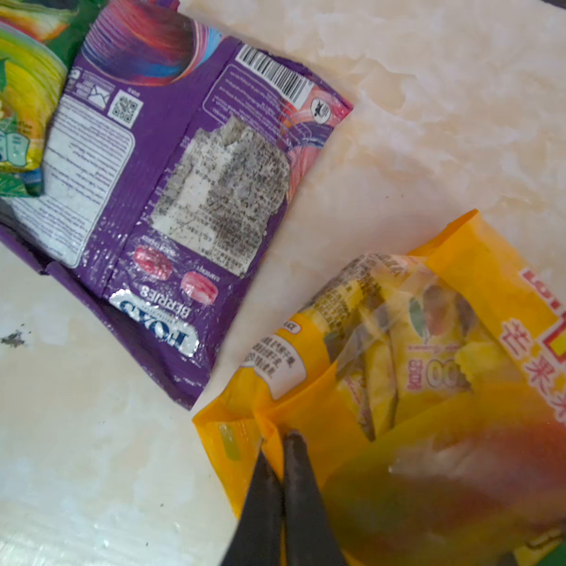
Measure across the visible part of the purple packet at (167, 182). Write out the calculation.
Physical span ≈ 13.6 cm
Edge pixels: (74, 294), (274, 56)
Span in pixels = √((274 - 74)² + (294 - 56)²) = 311 px
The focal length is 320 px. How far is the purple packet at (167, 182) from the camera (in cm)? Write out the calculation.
Depth = focal length × physical span / span in pixels = 320 × 13.6 / 311 = 14.0 cm
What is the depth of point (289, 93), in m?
0.151
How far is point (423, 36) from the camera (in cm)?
20.2
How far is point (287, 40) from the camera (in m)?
0.192
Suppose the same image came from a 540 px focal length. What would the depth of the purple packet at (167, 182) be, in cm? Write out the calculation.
Depth = focal length × physical span / span in pixels = 540 × 13.6 / 311 = 23.6 cm
